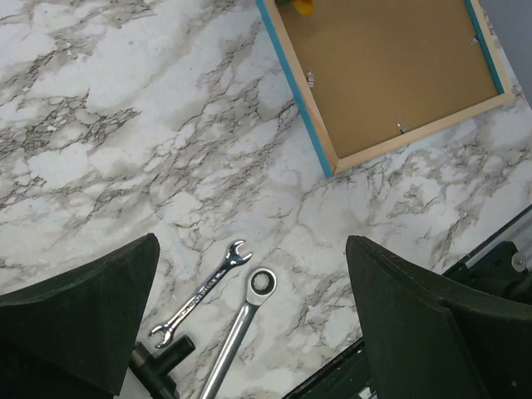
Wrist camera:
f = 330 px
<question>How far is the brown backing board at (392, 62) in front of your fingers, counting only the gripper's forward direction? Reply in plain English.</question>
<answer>Something like 14.1 inches.</answer>
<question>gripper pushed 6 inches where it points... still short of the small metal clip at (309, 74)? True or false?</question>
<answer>true</answer>
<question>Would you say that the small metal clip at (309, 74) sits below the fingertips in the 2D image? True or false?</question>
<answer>False.</answer>
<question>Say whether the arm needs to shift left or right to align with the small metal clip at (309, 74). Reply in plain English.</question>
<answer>Pretty sure it's right.</answer>
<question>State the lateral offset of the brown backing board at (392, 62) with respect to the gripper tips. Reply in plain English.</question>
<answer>For the brown backing board at (392, 62): 7.1 inches to the right.</answer>
